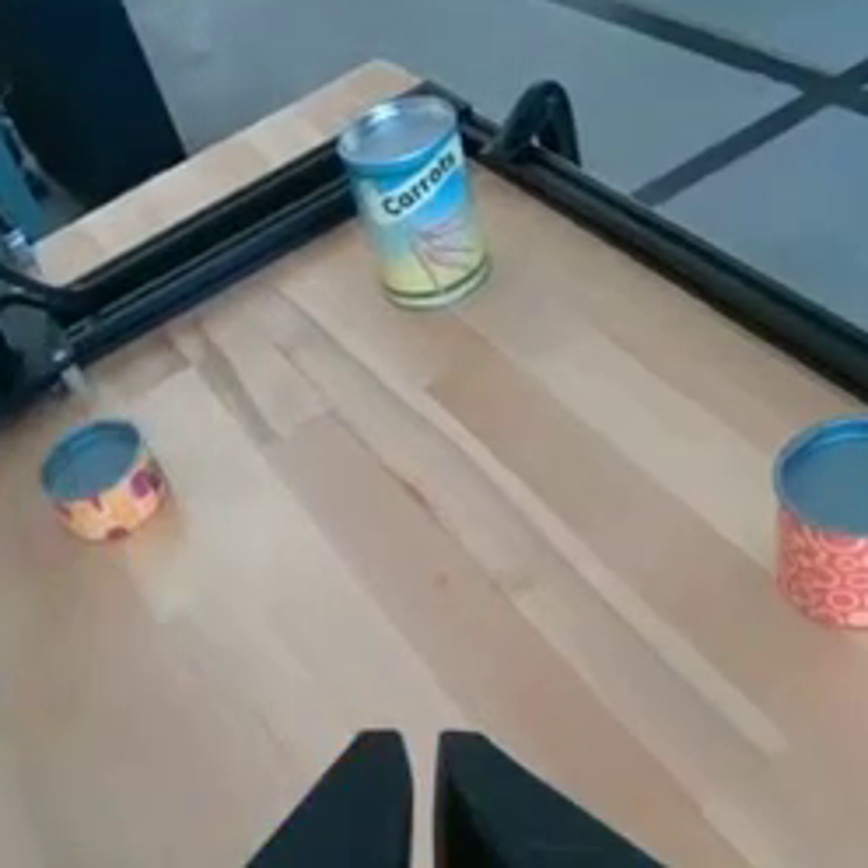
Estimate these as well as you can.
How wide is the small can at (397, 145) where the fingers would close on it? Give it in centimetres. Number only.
6.3
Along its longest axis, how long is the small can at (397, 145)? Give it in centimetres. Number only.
11.6
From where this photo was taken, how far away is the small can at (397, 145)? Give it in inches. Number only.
24.4
